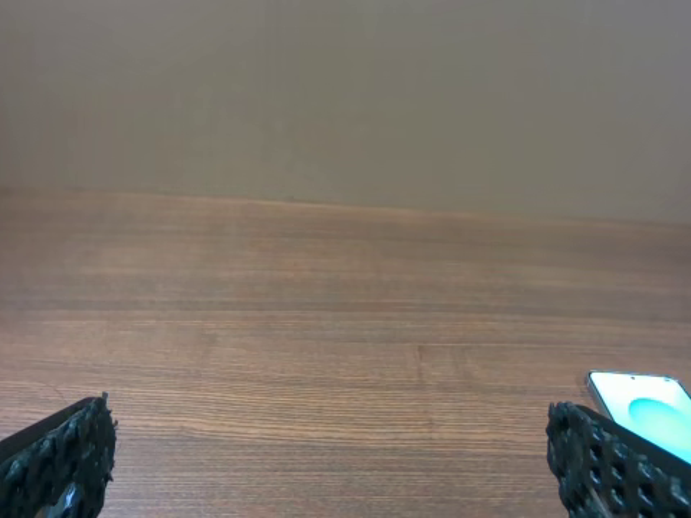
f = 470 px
depth from camera for the spot at pixel (249, 71)
[millimeters] A rough figure will do. Digits only. 546
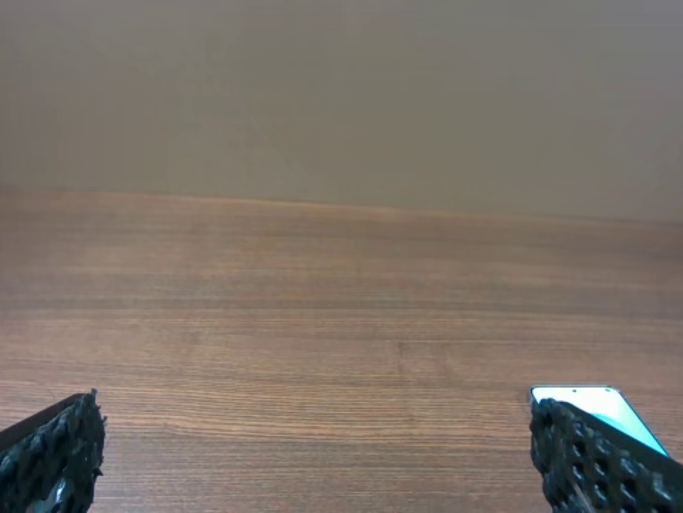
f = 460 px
depth from camera for the spot at pixel (379, 278)
[millimeters] A rough figure will do. Digits only. 477
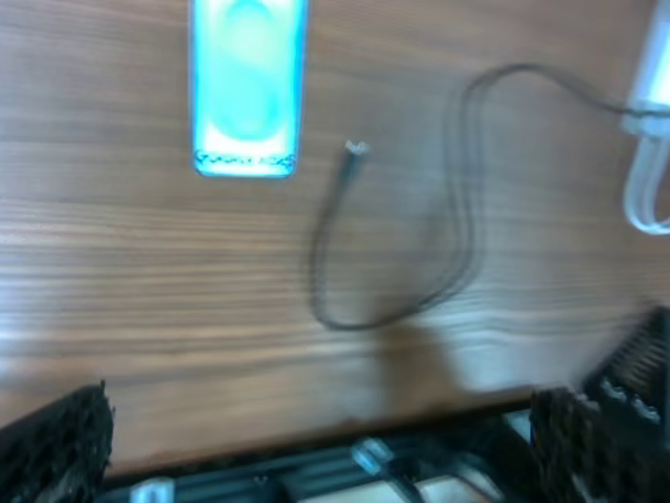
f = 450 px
depth from camera for the spot at pixel (365, 302)
[millimeters] A rough figure will do. Digits only. 414
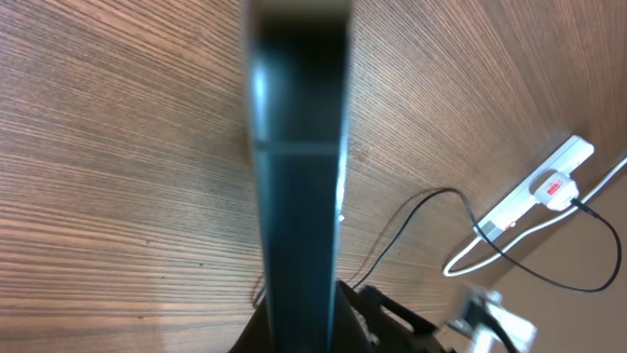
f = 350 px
depth from camera for the spot at pixel (537, 124)
[millimeters] A rough figure will do. Digits only. 449
